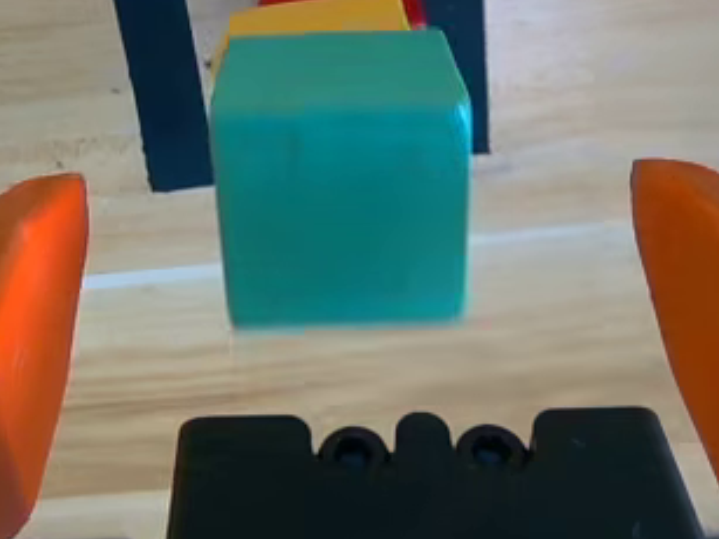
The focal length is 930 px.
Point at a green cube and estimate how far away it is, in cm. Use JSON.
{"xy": [338, 130], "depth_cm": 13.8}
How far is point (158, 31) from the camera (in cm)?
25.7
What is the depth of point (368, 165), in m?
0.141
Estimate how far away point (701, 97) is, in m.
0.264
